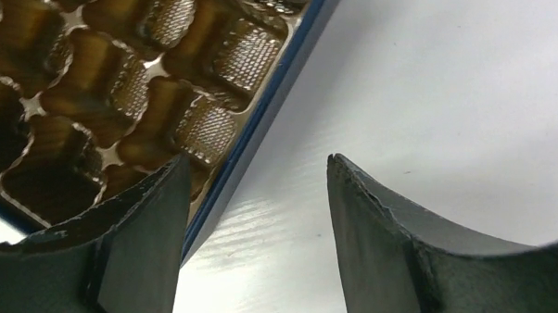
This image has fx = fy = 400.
Q1. Taking min over x of the image's centre point and the brown insert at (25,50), which would be picked, the object or the centre?
A1. the object

Q2. If the brown insert were moved to the opposite side of the gripper, would it then be to the left of the gripper from the camera's view?
A2. no

